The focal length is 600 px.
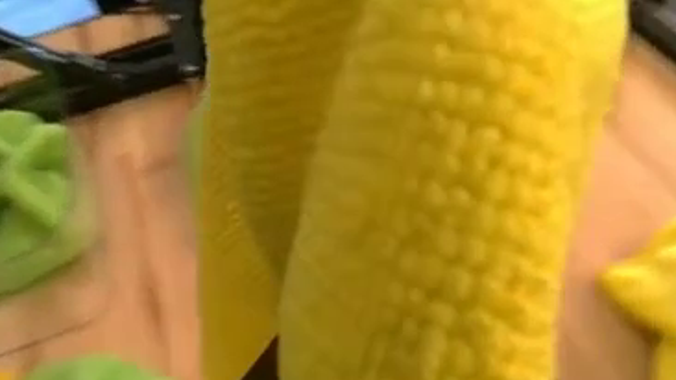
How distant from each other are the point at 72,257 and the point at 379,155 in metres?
0.483

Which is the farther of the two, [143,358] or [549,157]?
[143,358]

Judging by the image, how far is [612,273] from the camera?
424 mm

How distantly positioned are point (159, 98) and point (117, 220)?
169mm

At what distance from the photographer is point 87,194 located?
546mm

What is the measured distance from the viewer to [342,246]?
0.065 metres

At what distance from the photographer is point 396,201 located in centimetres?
6.3

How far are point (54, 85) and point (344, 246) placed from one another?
643 mm

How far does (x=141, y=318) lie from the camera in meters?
0.449

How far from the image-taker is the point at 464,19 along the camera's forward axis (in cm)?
6.5

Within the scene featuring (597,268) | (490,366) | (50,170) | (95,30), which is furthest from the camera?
(95,30)

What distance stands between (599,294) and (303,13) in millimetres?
408

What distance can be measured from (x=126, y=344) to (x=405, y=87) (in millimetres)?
424

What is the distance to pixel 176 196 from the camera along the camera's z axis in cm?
53.5

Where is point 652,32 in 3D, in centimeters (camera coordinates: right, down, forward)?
(29.9, -14.9, 61.3)

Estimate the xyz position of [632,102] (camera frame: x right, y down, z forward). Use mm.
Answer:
(257, -76, 558)

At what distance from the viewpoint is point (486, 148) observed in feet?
0.204

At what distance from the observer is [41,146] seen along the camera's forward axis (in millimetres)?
486

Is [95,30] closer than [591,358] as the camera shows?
No

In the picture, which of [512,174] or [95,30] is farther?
[95,30]

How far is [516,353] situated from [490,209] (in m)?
0.014

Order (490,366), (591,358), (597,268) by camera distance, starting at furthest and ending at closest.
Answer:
(597,268)
(591,358)
(490,366)

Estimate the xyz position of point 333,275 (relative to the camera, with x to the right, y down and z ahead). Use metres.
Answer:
(-0.001, 0.009, 0.065)
